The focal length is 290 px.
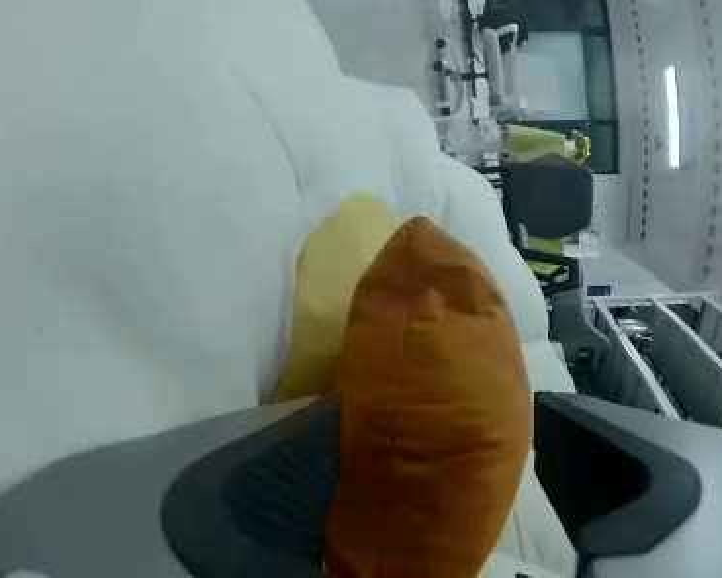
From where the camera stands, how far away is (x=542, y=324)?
0.52 metres

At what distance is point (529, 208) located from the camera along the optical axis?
1241 mm

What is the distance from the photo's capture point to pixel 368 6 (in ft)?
2.17

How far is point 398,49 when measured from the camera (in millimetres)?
897

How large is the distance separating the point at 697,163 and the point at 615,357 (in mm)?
2896

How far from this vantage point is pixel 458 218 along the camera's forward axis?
394 millimetres

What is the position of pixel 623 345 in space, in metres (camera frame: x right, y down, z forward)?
(1.274, 0.330, 1.098)

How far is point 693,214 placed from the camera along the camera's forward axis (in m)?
1.93

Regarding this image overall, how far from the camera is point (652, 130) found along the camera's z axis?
2.59 metres

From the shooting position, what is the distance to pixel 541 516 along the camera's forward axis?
319mm

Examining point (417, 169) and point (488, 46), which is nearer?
point (417, 169)

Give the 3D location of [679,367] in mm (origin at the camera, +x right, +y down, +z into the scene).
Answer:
(1722, 519, 1033)

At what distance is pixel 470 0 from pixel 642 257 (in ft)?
16.77

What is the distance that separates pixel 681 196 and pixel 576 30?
3330 mm

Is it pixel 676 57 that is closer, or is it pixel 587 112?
pixel 676 57

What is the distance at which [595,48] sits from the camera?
2848 millimetres

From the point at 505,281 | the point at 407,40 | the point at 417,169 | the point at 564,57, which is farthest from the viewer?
the point at 564,57

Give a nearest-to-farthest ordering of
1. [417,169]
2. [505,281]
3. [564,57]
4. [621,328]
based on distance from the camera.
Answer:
[417,169], [505,281], [621,328], [564,57]

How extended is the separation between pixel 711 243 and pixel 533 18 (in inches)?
174.13

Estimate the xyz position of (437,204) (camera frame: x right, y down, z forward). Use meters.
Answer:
(0.097, -0.111, 0.365)

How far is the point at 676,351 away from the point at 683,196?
281.3 cm

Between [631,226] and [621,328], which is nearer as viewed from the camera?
[621,328]

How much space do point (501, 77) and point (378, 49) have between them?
1097 millimetres
